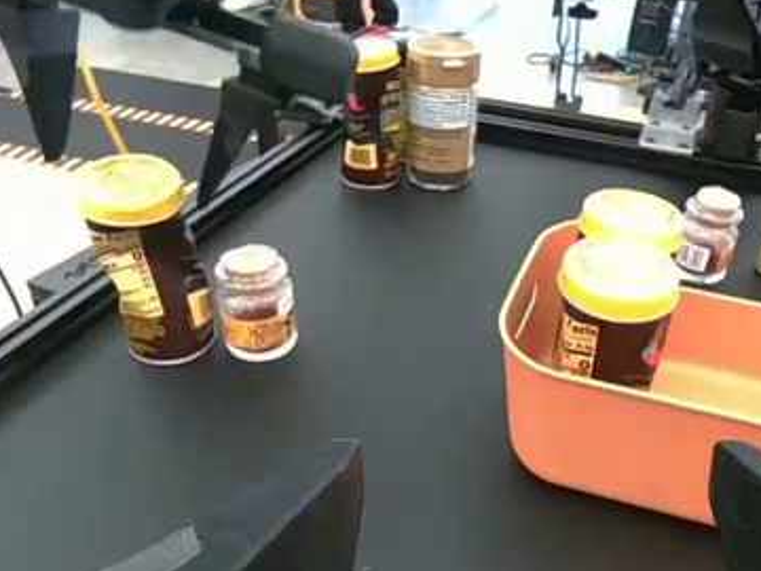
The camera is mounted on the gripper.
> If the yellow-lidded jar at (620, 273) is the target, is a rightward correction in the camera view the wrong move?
no
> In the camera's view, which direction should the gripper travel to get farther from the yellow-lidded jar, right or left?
left
